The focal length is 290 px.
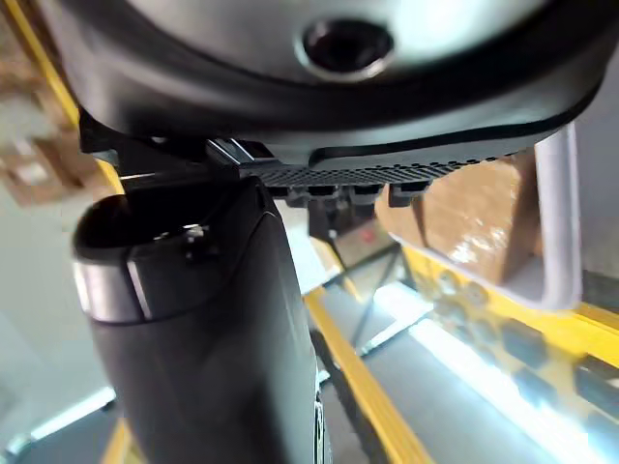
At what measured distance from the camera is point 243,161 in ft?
0.247

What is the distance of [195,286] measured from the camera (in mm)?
51

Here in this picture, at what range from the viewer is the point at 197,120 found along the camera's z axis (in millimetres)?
53

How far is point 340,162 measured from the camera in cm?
7.1

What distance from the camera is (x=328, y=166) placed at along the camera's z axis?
7.4 centimetres

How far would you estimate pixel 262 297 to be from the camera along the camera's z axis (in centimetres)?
6.4

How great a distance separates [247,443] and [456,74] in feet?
0.260

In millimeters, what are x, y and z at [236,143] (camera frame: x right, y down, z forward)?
(-17, -20, 63)

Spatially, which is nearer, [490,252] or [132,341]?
[132,341]

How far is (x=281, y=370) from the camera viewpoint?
2.72 inches

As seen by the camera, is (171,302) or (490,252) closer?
(171,302)

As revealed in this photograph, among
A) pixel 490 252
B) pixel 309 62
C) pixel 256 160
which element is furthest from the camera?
pixel 490 252

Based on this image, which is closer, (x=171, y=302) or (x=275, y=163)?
(x=171, y=302)

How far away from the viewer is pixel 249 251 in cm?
6.0

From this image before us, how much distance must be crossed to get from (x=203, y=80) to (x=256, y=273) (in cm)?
3.7

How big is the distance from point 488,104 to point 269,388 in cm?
6.9

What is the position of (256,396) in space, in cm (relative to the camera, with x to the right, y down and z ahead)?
(-1.2, 3.3, 6.1)

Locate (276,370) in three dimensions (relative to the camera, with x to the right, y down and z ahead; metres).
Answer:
(-0.009, 0.030, 0.066)

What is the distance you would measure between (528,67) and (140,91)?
0.204ft

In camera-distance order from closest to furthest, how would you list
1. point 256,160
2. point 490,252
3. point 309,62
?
point 309,62
point 256,160
point 490,252

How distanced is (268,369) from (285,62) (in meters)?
0.059

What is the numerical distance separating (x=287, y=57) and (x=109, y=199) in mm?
47

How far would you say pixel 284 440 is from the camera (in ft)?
0.226
